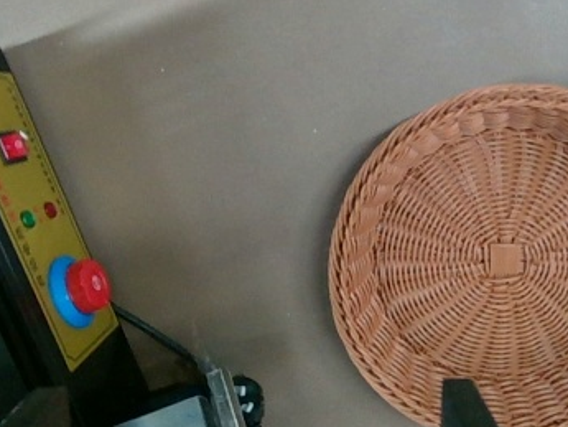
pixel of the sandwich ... not in this picture
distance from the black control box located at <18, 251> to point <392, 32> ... 329 millimetres
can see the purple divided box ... no
